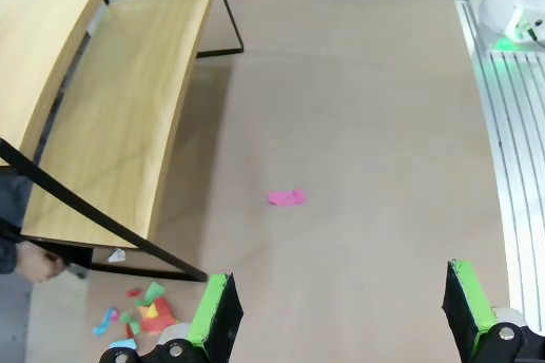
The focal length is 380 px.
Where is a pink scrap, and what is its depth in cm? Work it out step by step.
Pixel: (295, 197)
Opposite edges: (268, 200), (305, 196)
Apparent size = sqrt((305 - 268)^2 + (200 - 196)^2) = 37 px
True size: about 5.1 cm
Depth = focal length * true size / apparent size = 380 * 5.1 / 37 = 52.4 cm
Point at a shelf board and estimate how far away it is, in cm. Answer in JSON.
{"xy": [108, 150], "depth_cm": 39.7}
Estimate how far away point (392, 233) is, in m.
0.48
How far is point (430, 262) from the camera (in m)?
0.46
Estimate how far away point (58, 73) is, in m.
0.22
